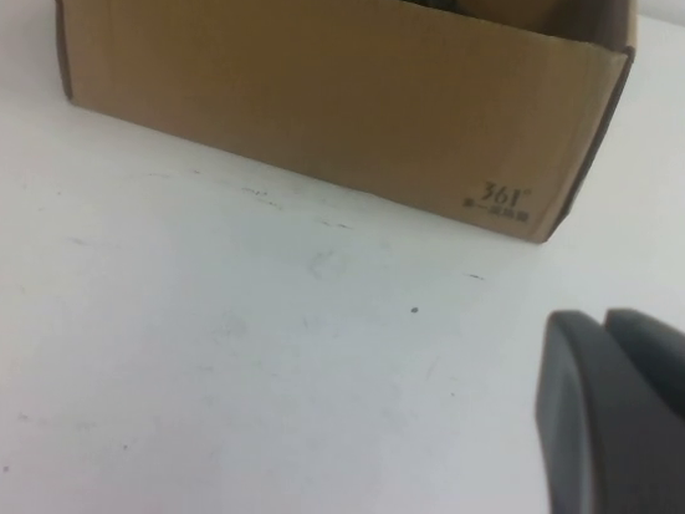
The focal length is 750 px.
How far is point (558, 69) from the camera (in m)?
0.369
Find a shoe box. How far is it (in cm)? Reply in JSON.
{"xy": [465, 118], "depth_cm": 40.2}
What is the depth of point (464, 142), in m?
0.412
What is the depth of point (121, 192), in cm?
43.2
